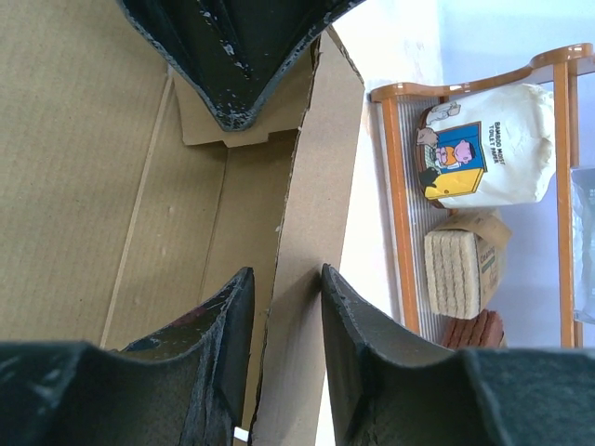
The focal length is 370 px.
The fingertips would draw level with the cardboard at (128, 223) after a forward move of 3.7 centimetres.
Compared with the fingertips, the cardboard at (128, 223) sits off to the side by 8.0 centimetres left.
